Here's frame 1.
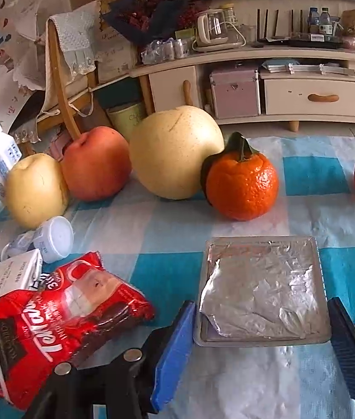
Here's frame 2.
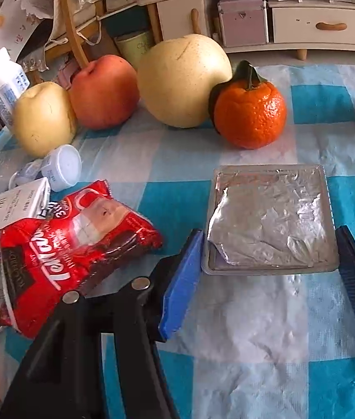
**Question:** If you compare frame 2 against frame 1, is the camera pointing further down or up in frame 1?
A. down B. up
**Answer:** B

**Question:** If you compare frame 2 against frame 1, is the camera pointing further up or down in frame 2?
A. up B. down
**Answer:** B

